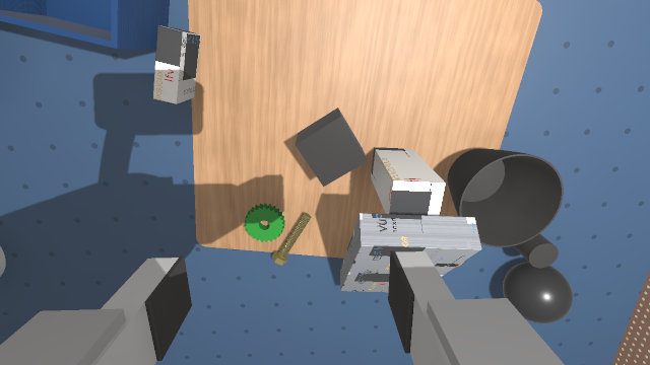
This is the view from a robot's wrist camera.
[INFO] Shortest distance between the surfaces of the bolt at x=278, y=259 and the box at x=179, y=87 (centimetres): 16.0
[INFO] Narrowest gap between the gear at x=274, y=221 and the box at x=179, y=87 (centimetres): 12.6
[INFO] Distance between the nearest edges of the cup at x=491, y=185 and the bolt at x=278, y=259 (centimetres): 14.7
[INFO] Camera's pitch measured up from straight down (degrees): 22
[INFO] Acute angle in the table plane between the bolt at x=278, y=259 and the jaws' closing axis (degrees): 58
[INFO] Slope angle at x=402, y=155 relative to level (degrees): 90
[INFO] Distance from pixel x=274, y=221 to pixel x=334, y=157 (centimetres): 11.1
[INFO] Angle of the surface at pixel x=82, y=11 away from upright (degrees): 90
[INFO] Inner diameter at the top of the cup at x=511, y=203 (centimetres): 8.7
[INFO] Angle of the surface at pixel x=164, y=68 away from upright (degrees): 90
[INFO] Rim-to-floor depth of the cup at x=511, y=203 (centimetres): 6.7
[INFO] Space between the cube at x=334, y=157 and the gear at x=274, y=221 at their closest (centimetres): 6.6
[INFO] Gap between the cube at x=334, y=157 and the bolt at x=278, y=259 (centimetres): 5.2
